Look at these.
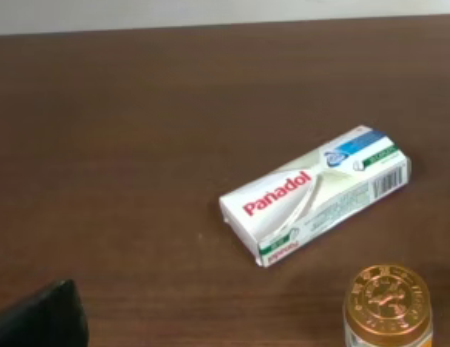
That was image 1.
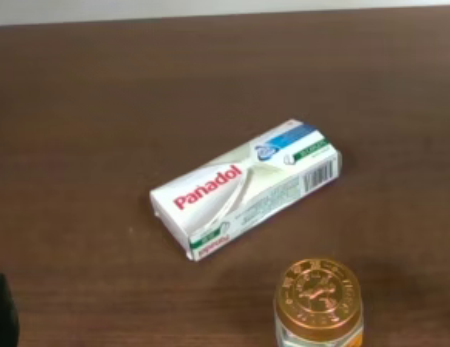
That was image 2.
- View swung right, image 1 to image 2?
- yes
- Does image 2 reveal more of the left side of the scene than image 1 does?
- no
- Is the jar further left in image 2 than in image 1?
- yes
